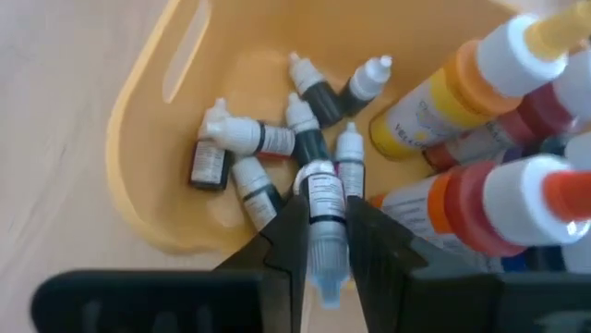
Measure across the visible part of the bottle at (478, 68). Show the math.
Actual size ≈ 3.2 cm
Endpoints: (465, 42), (503, 113)
Size in the image = √((503 - 465)² + (113 - 42)²) = 81 px
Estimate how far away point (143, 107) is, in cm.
9.5
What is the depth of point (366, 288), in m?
0.08
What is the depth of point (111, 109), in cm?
15.4
